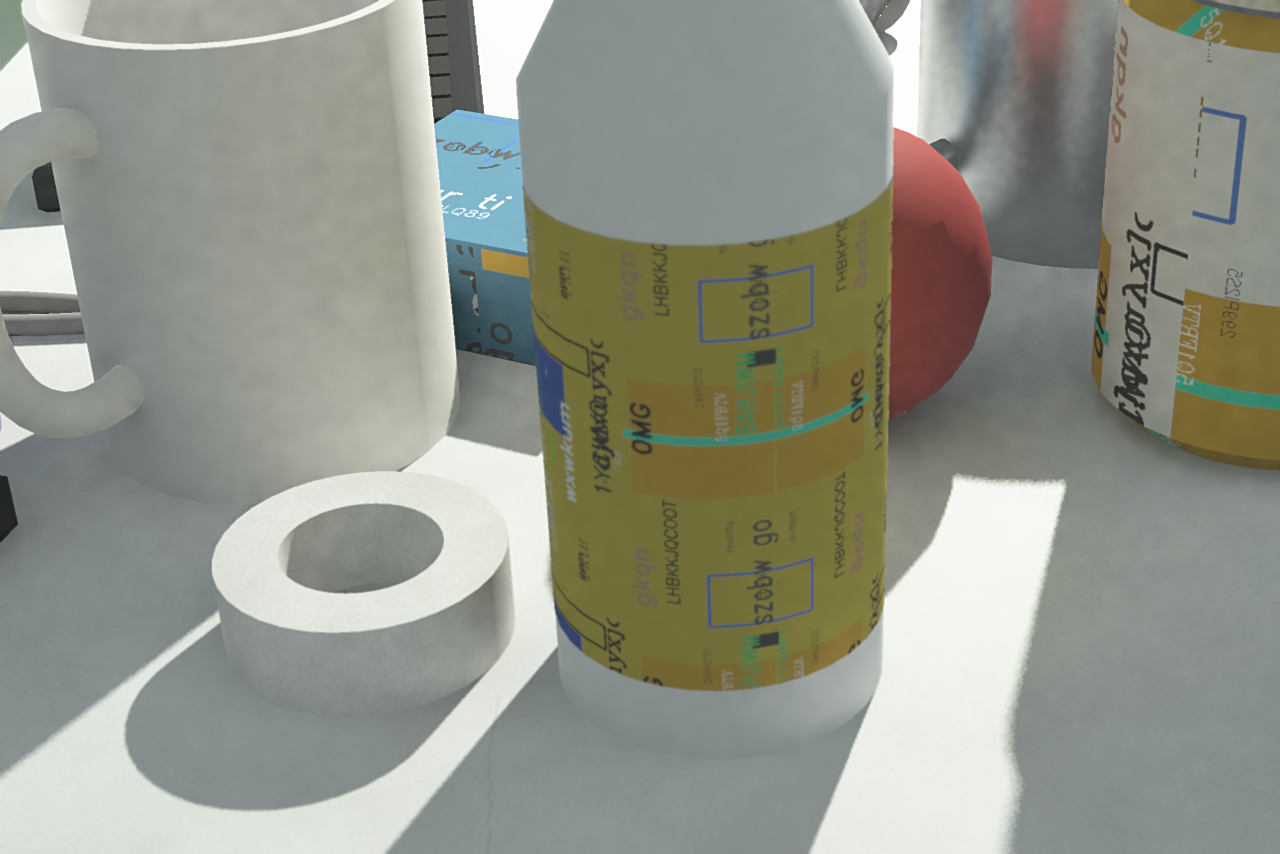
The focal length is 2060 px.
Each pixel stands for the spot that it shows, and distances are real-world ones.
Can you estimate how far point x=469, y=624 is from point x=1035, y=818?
approximately 0.108 m
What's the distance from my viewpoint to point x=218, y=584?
approximately 0.386 m
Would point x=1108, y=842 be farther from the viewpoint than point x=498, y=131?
no
